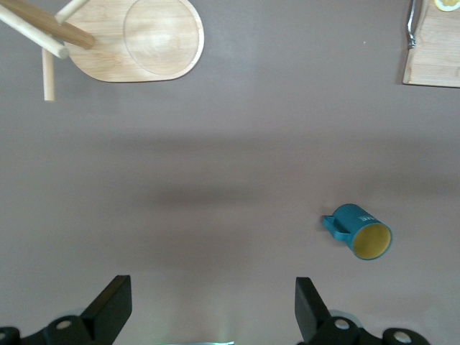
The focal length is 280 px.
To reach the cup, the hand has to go right.
